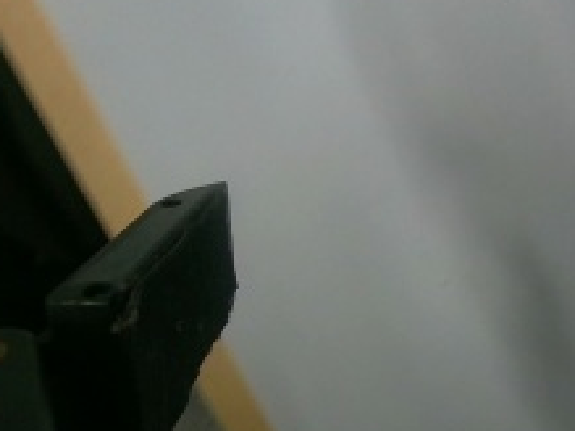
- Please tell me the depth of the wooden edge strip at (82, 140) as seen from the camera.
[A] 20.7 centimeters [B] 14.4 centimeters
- A
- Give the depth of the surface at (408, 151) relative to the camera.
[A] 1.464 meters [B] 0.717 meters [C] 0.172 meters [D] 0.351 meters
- C
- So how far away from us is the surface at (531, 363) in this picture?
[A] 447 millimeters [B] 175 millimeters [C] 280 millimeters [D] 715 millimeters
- B
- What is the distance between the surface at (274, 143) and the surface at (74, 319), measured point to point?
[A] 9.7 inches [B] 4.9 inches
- B
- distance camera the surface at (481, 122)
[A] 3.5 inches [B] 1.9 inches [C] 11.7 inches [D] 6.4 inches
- D
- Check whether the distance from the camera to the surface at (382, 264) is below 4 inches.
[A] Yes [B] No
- B
